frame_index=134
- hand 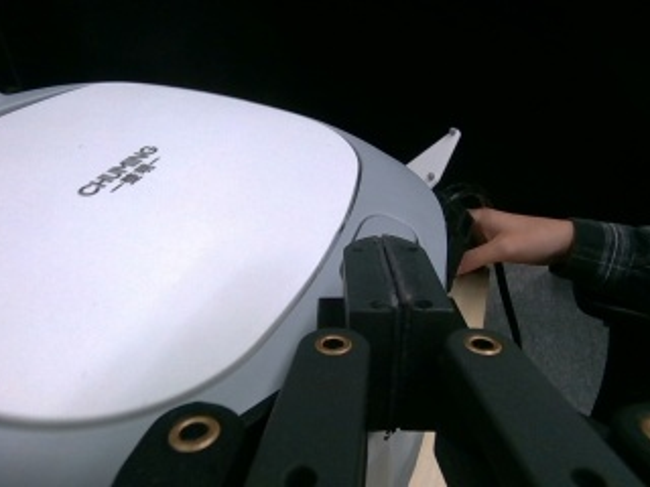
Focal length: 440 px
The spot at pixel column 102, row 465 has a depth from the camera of 69 mm.
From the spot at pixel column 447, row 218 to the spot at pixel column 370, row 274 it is 367 mm.
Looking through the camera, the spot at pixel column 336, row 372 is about 65 mm away.
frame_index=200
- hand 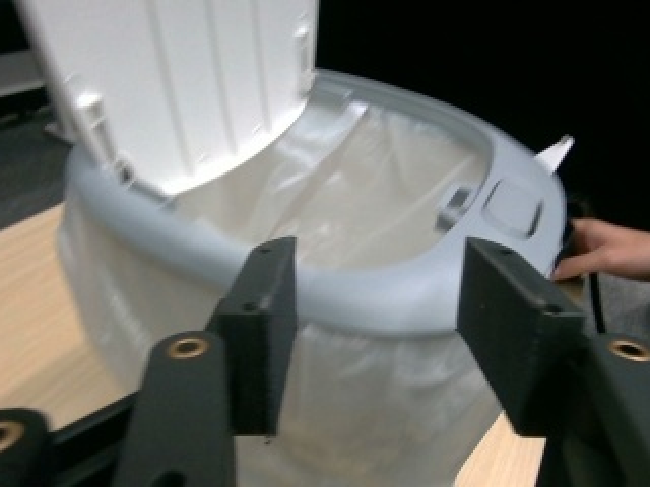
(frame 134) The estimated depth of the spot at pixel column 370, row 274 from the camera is 92 mm.
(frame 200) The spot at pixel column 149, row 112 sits 202 mm from the camera.
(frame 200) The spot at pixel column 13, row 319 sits 426 mm from the camera.
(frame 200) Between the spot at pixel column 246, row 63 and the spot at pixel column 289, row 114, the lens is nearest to the spot at pixel column 246, row 63.
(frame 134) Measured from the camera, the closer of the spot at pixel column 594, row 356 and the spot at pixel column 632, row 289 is the spot at pixel column 632, row 289.
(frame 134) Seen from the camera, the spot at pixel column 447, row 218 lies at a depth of 439 mm.
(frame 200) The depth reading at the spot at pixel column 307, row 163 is 309 mm.
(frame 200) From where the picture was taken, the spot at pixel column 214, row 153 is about 249 mm away.
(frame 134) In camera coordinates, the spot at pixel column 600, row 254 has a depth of 408 mm.
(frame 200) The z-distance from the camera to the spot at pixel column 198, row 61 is 211 mm.
